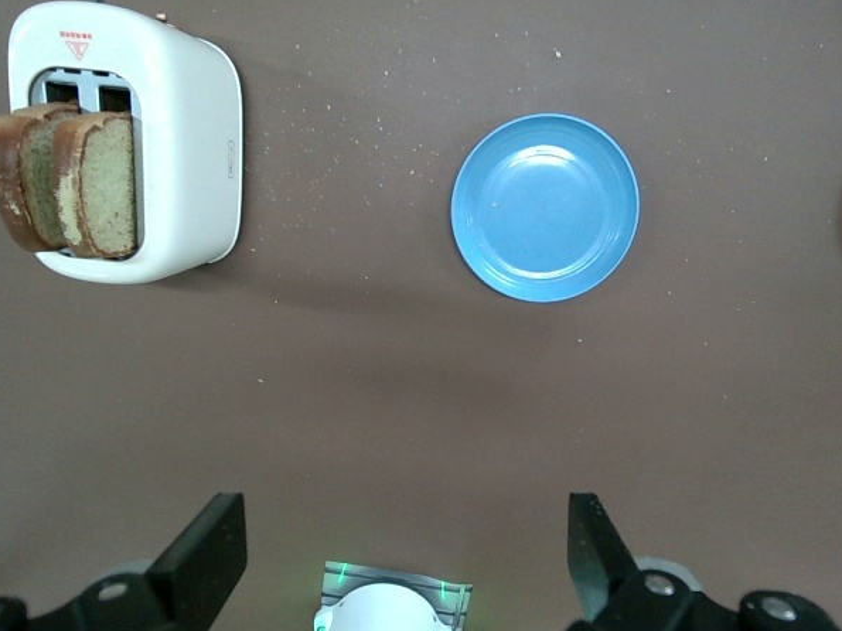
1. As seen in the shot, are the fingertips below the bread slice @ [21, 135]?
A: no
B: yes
B
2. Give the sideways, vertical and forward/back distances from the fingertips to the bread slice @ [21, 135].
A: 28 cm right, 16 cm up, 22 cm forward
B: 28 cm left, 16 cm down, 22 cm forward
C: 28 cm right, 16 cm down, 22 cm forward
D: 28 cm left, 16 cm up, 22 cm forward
D
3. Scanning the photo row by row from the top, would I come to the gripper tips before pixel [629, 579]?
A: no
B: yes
B
